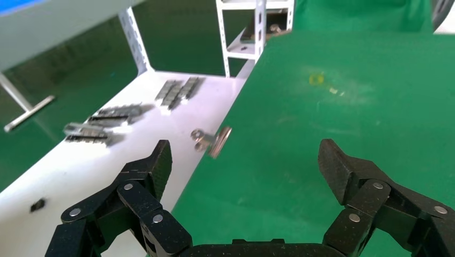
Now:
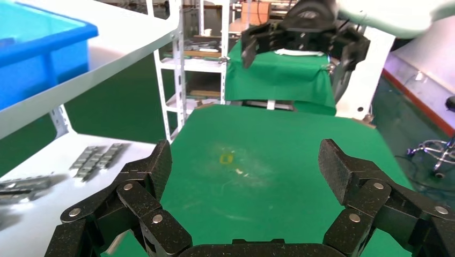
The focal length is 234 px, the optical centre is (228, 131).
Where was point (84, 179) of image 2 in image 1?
[169, 107]
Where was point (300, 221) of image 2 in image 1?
[417, 136]
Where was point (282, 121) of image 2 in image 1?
[376, 42]
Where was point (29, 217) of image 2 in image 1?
[130, 137]
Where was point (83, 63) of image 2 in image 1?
out of view
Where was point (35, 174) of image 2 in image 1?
[128, 103]
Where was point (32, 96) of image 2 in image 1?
out of view
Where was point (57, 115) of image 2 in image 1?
[137, 52]
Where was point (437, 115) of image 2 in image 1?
out of view
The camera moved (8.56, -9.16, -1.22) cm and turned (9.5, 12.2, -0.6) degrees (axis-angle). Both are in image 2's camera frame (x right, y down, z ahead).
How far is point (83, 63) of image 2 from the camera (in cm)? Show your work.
Match in image 1: out of view, so can't triangulate
Depth ≈ 30.4 cm
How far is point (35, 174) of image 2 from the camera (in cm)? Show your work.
Match in image 1: (128, 103)
Lens distortion: small
Corrected for the turn = (128, 103) rotated by (-9.5, -12.2, 0.6) degrees = (63, 140)
Shift in y = 140 - 174 = -34 px
Pixels from centre = 140 - 131 = 9 px
Depth = (focal length * move down - pixels from centre * move ahead) / shift = (234 * (-9.16) - 9 * (-1.22)) / (-34) = (-2143.44 - (-10.98)) / (-34) = -2132.46 / (-34) = 62.7 cm
